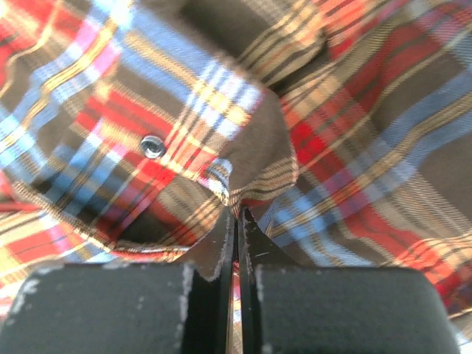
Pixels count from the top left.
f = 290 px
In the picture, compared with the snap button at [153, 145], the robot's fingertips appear lower.
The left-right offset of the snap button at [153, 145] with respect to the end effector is 38 mm left.
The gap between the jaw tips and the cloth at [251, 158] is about 30 mm.
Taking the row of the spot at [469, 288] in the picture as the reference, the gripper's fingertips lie above it.
